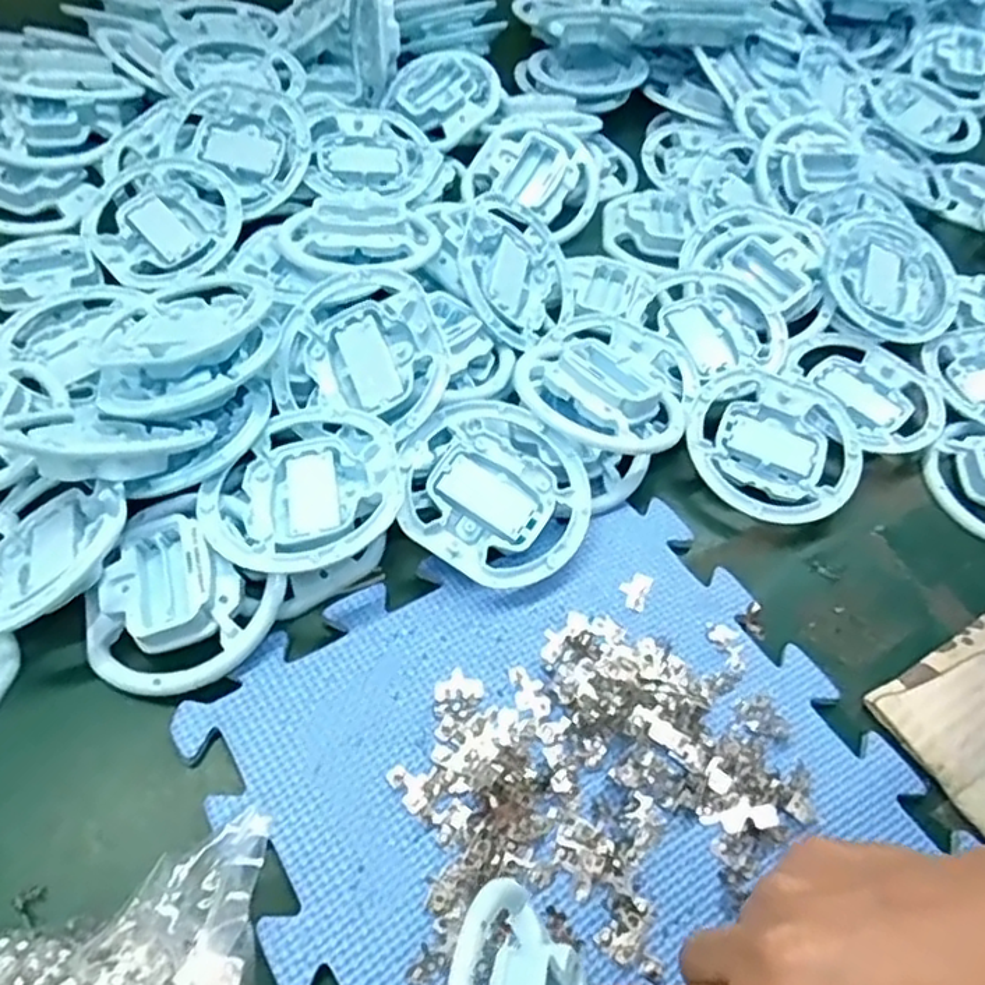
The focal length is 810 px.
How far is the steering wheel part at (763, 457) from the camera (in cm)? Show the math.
Opposite edges: (686, 446), (862, 447)
Actual size ≈ 10.7 cm
Apparent size = sqrt((862 - 686)^2 + (447 - 446)^2) = 176 px
Depth = focal length * actual size / apparent size = 810 * 10.7 / 176 = 49.2 cm
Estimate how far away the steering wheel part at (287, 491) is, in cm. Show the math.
Opposite edges: (197, 494), (403, 494)
Actual size ≈ 10.5 cm
Apparent size = 403 - 197 = 206 px
Depth = focal length * actual size / apparent size = 810 * 10.5 / 206 = 41.3 cm
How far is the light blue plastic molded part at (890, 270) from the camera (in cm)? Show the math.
Opposite edges: (823, 277), (957, 277)
Actual size ≈ 9.5 cm
Apparent size = 957 - 823 = 134 px
Depth = focal length * actual size / apparent size = 810 * 9.5 / 134 = 57.4 cm
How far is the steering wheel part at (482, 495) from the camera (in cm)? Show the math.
Opposite edges: (396, 517), (591, 517)
Actual size ≈ 10.5 cm
Apparent size = 591 - 396 = 195 px
Depth = focal length * actual size / apparent size = 810 * 10.5 / 195 = 43.6 cm
